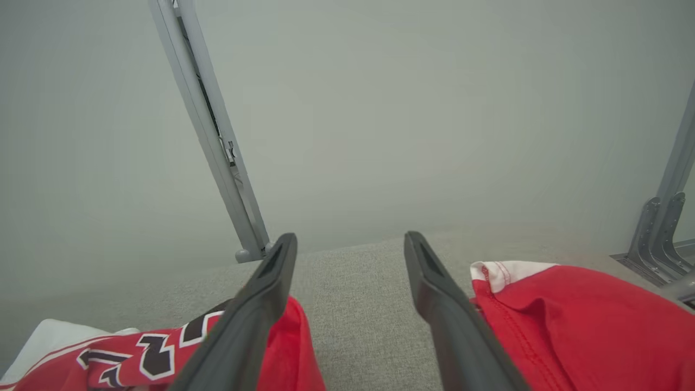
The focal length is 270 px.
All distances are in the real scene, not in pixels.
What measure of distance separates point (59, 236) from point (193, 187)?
40.5cm

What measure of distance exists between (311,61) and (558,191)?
2.061 feet

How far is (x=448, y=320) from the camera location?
69mm

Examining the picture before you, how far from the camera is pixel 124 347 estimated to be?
0.576 feet

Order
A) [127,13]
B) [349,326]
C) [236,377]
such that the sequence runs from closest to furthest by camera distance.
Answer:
[236,377]
[349,326]
[127,13]

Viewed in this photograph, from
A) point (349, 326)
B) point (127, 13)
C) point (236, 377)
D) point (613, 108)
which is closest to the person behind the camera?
point (236, 377)

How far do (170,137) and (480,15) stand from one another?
0.657 meters

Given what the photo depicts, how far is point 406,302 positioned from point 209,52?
22.28 inches

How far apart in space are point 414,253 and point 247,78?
1.846 ft

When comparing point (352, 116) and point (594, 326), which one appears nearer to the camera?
point (594, 326)

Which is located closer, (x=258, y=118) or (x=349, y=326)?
(x=349, y=326)

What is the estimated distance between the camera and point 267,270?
8.6cm

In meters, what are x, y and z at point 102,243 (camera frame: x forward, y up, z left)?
(0.673, -0.067, 0.625)

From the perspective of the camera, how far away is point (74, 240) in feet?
2.192

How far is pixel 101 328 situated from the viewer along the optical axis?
0.292 meters

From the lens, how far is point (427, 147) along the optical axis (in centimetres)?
58.2

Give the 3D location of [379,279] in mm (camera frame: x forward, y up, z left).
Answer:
(301, -70, -38)

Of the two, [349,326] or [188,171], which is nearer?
[349,326]

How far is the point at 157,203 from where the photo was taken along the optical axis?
0.629m

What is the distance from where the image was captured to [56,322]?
24.2 cm

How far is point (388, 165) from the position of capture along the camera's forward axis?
0.600 meters

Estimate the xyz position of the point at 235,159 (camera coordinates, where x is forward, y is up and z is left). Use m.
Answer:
(0.598, 0.130, 0.245)

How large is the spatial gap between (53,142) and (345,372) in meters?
0.786
